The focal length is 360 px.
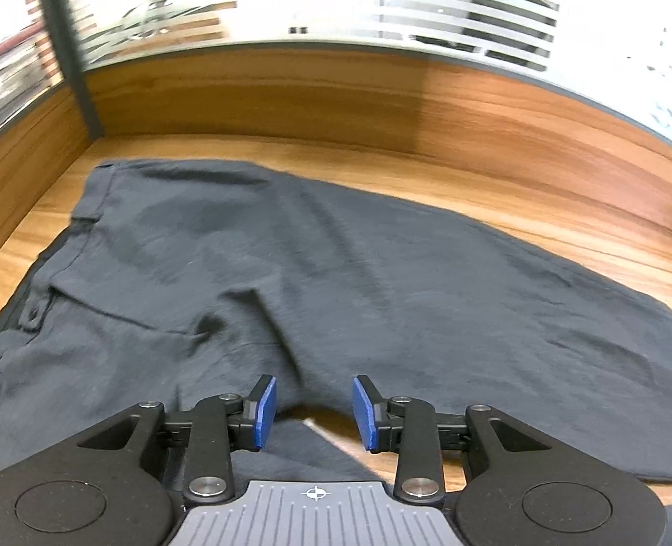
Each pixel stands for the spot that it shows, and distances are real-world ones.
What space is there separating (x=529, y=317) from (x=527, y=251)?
7.0cm

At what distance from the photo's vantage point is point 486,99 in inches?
12.82

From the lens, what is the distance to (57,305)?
0.251 meters

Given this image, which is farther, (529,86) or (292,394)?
(529,86)

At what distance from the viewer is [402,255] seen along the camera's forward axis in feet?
0.943

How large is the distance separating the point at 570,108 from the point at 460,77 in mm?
125

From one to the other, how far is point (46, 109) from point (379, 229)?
491mm

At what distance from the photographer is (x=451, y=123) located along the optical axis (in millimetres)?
365

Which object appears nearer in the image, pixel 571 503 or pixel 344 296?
pixel 571 503

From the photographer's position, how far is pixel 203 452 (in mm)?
66

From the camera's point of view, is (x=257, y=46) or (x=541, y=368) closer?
(x=541, y=368)

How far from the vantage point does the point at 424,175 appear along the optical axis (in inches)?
15.05

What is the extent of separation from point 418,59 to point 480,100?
79 mm

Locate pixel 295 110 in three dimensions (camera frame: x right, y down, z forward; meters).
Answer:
(-0.047, -0.195, 0.395)

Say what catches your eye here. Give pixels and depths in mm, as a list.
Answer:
- grey post (71, 56): 356 mm

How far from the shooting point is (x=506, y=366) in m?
0.235

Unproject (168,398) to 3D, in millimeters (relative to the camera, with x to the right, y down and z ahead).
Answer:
(-112, 83, 211)

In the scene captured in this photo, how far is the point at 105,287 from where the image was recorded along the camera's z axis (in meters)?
0.260
